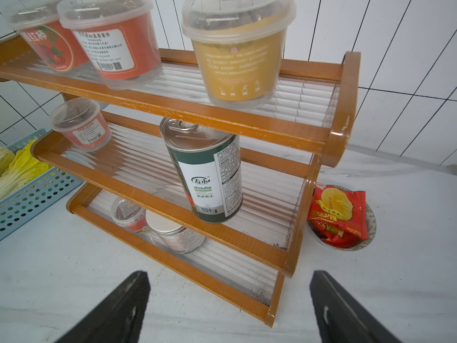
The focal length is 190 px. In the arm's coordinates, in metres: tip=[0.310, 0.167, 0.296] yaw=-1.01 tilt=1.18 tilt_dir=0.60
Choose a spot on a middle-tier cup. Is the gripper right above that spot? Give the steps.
Middle-tier cup: pixel (80, 125)
Where the gripper would land: (245, 329)
Gap right in the picture ≈ -0.265 m
Gap up in the picture ≈ 0.243 m
Picture right, in the arm's axes = (cos(yaw), sin(yaw)) = (cos(-1.01), sin(-1.01)) = (0.532, -0.847)
Picture up, in the arm's axes = (-sin(yaw), cos(yaw)) = (0.847, 0.532)
Move = gap right · picture right + gap up · picture up = -0.265 · (0.532, -0.847) + 0.243 · (0.847, 0.532) = (0.065, 0.354) m
New position = tip + move = (0.310, 0.167) + (0.065, 0.354) = (0.375, 0.521) m
Length of the move = √(0.065² + 0.354²) = 0.360 m
Lined up (within 0.02 m)? 0.360 ≥ 0.02, so no
